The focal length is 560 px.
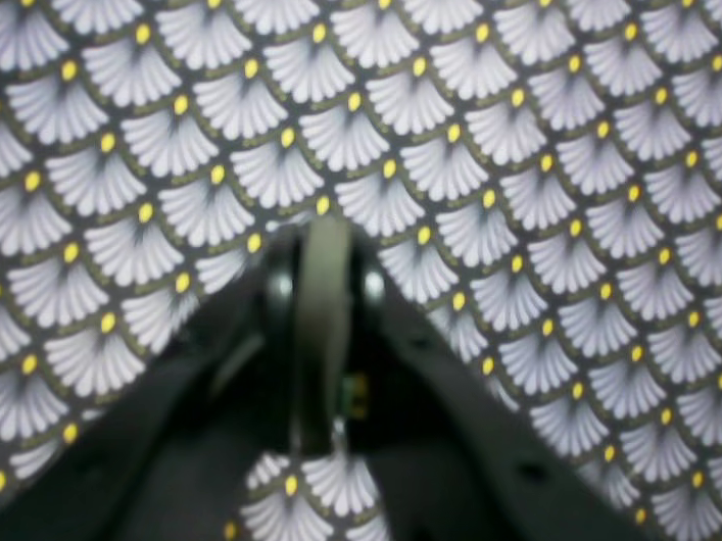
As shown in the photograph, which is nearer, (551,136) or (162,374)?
(162,374)

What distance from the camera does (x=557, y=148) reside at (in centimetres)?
21.7

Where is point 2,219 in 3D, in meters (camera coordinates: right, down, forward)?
(-0.119, -0.017, 0.173)

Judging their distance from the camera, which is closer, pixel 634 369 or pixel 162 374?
pixel 162 374

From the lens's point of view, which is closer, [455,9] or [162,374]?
[162,374]

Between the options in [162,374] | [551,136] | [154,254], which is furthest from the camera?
[551,136]

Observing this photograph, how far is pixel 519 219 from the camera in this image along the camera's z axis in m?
0.21

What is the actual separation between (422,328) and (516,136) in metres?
0.14

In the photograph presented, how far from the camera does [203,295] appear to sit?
0.607 ft

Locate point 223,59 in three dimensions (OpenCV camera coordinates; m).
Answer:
(-0.048, -0.073, 0.192)

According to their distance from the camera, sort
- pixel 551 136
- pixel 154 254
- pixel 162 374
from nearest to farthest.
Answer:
pixel 162 374
pixel 154 254
pixel 551 136

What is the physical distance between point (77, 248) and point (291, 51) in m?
0.10

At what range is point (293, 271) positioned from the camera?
9.9 cm

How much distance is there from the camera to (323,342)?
9.6 centimetres

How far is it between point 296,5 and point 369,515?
0.599 ft

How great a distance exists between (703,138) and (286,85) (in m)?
0.16

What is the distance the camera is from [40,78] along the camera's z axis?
0.584ft

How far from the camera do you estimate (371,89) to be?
202 mm

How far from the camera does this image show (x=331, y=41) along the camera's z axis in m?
0.20

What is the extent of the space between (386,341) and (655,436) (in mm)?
178

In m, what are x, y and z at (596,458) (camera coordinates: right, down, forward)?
(0.087, 0.071, 0.213)

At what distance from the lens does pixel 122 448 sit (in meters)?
0.06
